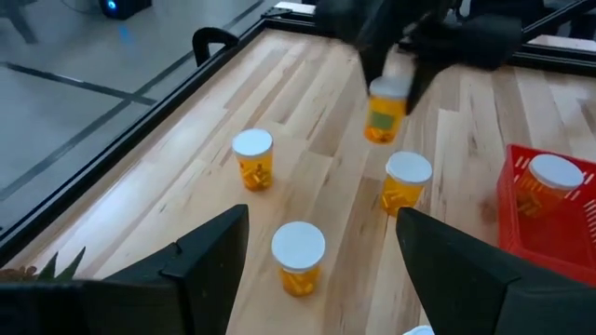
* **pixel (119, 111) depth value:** 189.5 cm
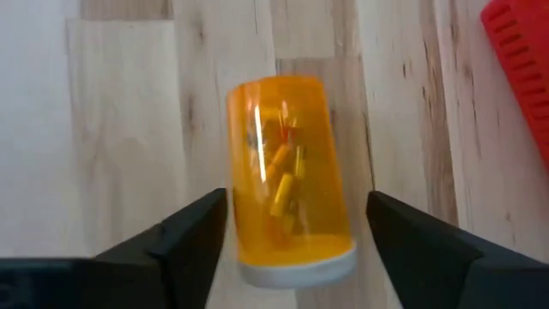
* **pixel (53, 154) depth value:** 11.1 cm
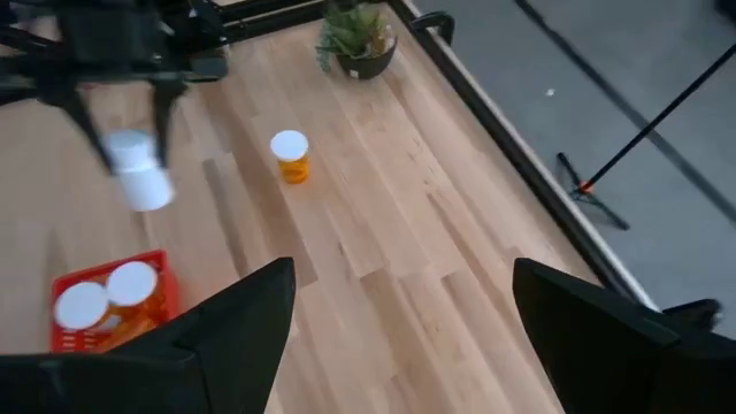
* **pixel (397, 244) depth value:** 48.2 cm
